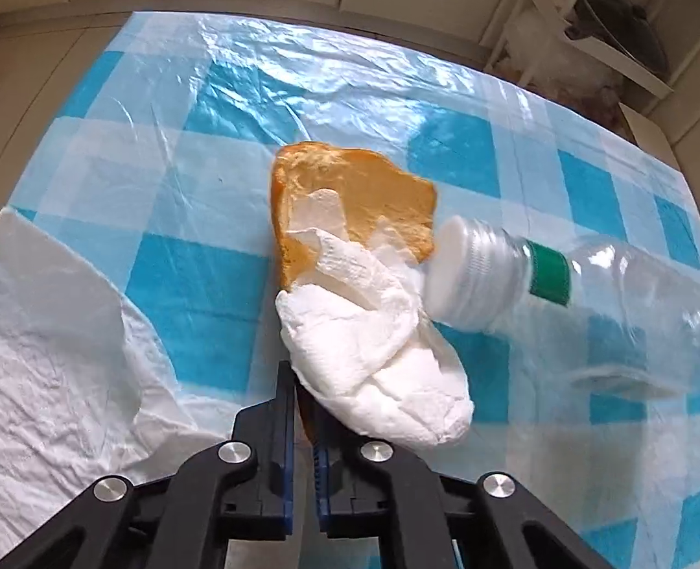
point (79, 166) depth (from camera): 15 centimeters
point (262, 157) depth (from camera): 18 centimeters
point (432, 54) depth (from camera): 88 centimeters
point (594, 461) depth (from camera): 16 centimeters
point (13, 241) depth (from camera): 11 centimeters
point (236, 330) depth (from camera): 15 centimeters
